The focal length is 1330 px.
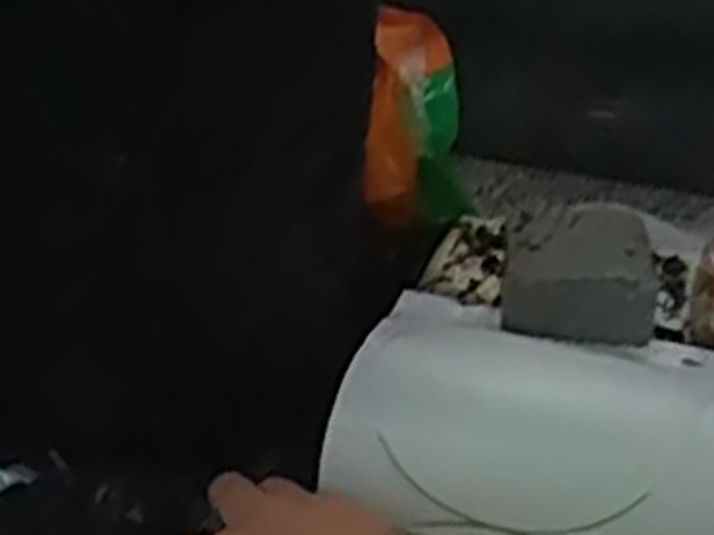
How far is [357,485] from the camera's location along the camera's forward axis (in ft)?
2.12

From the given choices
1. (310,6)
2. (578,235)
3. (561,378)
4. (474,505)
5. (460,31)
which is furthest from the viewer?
(460,31)

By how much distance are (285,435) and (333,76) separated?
0.18m

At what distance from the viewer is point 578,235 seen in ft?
2.53

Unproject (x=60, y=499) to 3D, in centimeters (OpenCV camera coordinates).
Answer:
(-14.0, 11.0, 62.5)

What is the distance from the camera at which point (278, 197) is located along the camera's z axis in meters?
0.61

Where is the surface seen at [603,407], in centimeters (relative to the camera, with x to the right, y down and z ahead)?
(12.9, 7.3, 69.3)

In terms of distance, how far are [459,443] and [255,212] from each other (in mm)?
159

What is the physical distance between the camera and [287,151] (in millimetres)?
601

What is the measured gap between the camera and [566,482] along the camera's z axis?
0.63 meters

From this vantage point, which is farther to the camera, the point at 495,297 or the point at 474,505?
the point at 495,297

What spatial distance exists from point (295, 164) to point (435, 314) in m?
0.18

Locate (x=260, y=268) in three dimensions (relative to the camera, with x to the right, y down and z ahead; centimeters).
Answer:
(-4.5, 0.0, 62.0)

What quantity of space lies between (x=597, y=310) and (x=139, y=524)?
0.903 ft

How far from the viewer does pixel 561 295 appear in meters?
0.74

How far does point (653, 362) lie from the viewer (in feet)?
2.35

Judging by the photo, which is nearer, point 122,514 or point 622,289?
point 122,514

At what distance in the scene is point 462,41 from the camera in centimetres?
259.1

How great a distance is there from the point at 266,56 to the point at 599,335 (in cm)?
27.7

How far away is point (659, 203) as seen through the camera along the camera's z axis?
228.2 centimetres

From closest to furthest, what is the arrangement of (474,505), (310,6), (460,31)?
1. (310,6)
2. (474,505)
3. (460,31)

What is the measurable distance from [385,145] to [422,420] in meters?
0.25

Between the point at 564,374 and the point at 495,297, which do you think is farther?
the point at 495,297
